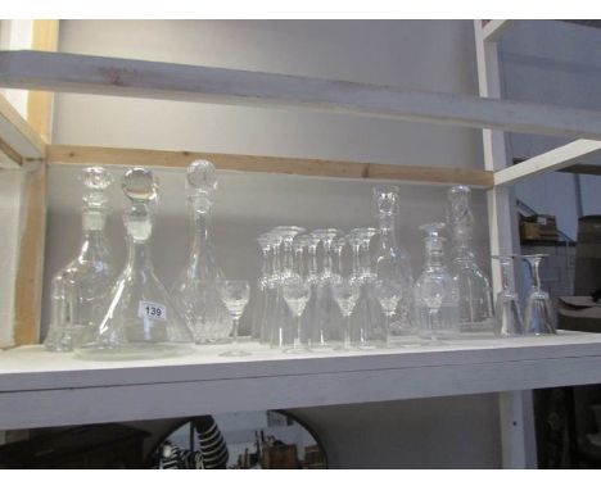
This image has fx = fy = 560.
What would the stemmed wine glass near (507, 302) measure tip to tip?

About 13.9 cm

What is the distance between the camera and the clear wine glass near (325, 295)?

About 86.9 cm

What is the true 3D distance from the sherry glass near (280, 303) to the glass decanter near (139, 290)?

About 21.2 cm

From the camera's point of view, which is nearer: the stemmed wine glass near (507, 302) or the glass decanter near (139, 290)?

The glass decanter

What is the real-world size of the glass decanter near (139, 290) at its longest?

About 27.3 cm

